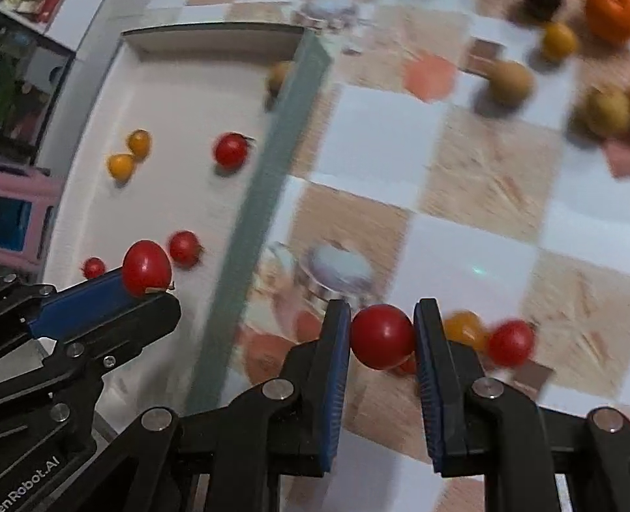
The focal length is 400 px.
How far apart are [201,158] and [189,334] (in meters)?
0.119

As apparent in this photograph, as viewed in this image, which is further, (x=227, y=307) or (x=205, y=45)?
(x=205, y=45)

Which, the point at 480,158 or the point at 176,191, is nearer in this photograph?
the point at 480,158

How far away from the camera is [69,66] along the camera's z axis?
1394mm

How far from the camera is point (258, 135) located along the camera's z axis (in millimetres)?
248

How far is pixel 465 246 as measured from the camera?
0.190 metres

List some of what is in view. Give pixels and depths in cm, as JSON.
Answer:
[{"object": "yellow tomato", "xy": [465, 329], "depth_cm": 17.0}, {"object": "checkered table", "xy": [585, 223], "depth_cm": 16.3}]

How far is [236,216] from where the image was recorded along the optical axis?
0.209 m

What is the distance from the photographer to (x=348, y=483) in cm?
20.7

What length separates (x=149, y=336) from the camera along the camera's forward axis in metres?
0.147

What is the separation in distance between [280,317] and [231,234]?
57 mm

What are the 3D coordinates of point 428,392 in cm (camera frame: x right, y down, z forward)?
(2.5, 3.2, 8.6)

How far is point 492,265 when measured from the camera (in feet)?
0.599

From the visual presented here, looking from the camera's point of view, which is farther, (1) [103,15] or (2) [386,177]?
(1) [103,15]

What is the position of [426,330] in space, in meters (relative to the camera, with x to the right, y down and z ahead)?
(0.030, 0.020, 0.104)

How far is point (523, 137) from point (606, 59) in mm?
74

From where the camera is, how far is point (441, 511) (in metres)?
0.182

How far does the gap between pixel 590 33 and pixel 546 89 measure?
0.166 ft
